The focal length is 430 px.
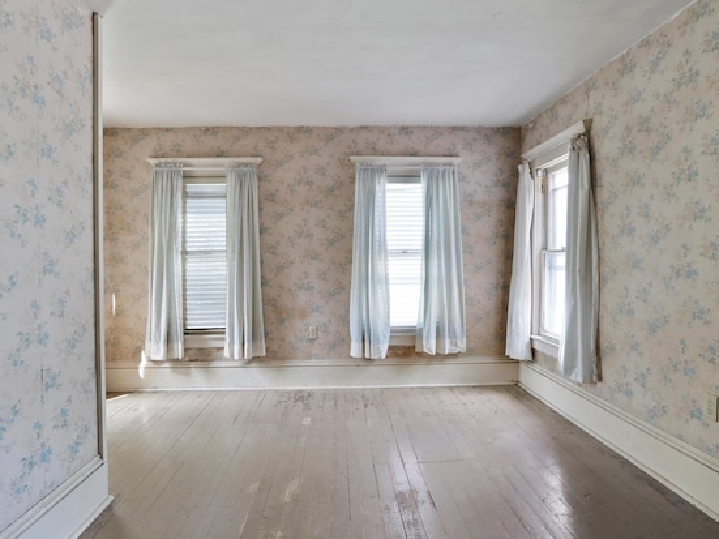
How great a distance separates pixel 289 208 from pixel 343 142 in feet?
2.72

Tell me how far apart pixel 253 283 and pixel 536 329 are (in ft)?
8.79

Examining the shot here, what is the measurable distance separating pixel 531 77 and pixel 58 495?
3.65m

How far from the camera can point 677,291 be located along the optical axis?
230cm

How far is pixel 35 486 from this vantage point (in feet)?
5.69

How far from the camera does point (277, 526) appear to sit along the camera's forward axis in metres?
2.01

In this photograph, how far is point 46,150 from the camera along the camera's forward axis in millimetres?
1847

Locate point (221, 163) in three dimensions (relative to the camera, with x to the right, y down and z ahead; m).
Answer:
(-1.32, -1.01, 4.14)

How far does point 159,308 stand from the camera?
13.2 ft

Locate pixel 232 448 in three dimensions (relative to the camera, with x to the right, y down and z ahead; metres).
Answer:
(-0.85, 1.20, 2.89)

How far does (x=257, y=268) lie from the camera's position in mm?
4090

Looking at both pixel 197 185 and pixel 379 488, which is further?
pixel 197 185

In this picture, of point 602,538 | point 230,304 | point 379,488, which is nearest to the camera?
point 602,538

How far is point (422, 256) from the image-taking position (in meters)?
4.15

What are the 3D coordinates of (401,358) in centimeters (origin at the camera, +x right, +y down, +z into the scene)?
(41, 88, 426)

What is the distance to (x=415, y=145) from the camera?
4.24 metres

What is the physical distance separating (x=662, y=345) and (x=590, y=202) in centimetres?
106

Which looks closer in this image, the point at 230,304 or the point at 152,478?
the point at 152,478

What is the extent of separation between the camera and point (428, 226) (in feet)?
13.6

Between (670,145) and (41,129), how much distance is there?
308 centimetres

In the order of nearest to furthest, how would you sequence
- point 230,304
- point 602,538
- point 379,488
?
point 602,538 → point 379,488 → point 230,304

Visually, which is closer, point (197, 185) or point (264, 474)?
point (264, 474)

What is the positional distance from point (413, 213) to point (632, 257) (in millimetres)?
2017
